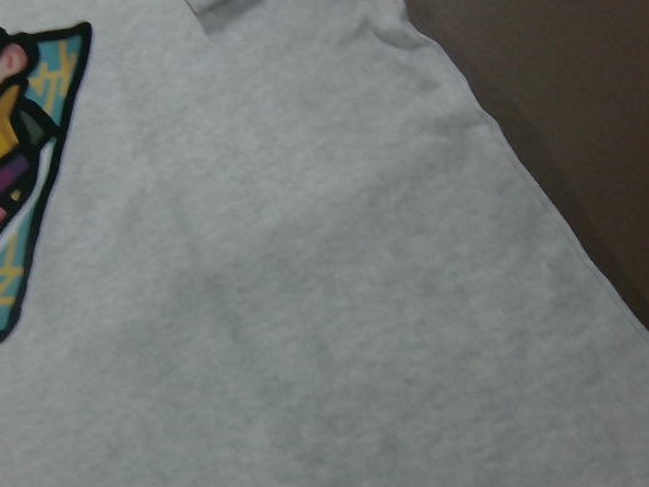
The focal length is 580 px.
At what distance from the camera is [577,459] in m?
0.22

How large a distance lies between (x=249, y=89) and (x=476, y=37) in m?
0.11

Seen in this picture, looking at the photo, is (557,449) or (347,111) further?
(347,111)

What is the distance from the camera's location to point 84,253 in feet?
0.97

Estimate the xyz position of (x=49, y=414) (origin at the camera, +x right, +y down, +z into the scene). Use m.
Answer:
(-0.132, 0.083, 0.281)

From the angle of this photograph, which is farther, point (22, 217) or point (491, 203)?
point (22, 217)

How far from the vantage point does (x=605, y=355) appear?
221 millimetres

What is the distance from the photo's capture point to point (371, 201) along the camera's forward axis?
0.26 metres

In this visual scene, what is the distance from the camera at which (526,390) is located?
22.6cm

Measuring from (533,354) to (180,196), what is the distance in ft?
0.58

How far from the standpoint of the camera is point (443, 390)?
23.5 cm

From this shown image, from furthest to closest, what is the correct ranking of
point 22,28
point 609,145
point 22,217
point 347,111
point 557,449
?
point 22,28, point 22,217, point 347,111, point 609,145, point 557,449

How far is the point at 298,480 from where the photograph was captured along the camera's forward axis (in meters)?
0.24

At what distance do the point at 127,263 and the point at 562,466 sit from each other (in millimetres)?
211

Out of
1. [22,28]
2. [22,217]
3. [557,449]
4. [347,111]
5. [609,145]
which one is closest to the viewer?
[557,449]

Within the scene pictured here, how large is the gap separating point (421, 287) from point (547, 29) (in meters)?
0.13

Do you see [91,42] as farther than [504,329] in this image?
Yes

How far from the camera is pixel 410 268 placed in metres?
0.25

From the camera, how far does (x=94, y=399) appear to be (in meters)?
0.28

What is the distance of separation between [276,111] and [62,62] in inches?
5.53

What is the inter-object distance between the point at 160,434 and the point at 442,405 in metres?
0.13

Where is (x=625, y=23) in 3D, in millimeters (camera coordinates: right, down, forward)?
(130, -95, 250)

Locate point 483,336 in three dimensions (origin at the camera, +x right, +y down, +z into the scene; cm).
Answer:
(6.4, 3.7, 23.5)
